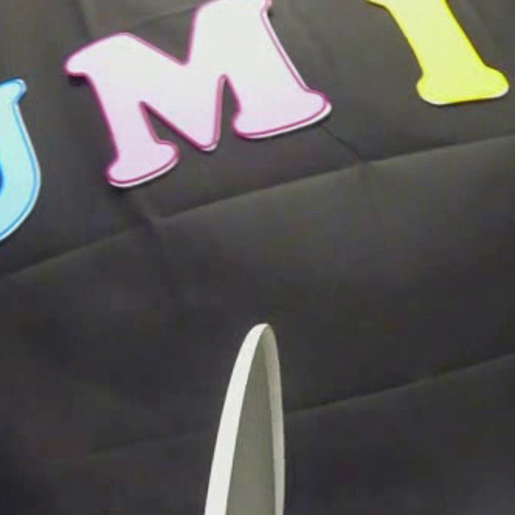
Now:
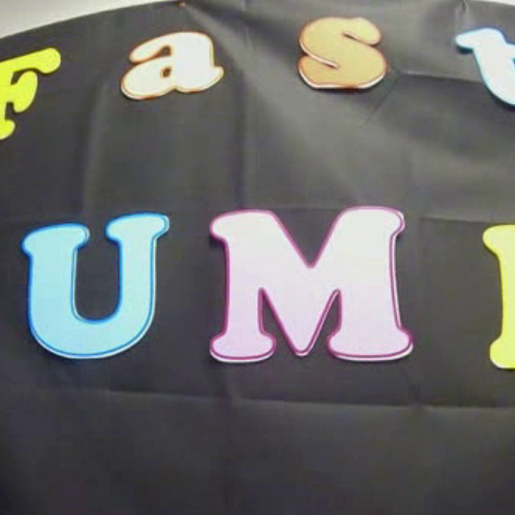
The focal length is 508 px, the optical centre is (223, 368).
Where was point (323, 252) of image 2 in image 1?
[192, 47]
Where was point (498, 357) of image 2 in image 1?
[430, 95]
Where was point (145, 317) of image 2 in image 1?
[31, 178]
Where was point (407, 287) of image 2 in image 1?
[299, 53]
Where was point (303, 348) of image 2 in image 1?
[208, 142]
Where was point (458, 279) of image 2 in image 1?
[352, 35]
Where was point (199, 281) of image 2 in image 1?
[74, 122]
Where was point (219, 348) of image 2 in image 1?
[118, 175]
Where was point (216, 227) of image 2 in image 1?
[71, 66]
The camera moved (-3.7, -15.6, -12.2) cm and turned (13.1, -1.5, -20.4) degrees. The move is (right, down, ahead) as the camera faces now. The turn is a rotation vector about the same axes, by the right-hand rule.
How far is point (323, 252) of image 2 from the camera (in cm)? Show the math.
Same point in image 1: (192, 47)
Lens distortion: too large to triangulate
Estimated depth ≈ 90.9 cm
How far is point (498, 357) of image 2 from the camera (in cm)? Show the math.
Same point in image 1: (430, 95)
Lens distortion: too large to triangulate
Estimated depth ≈ 84.3 cm
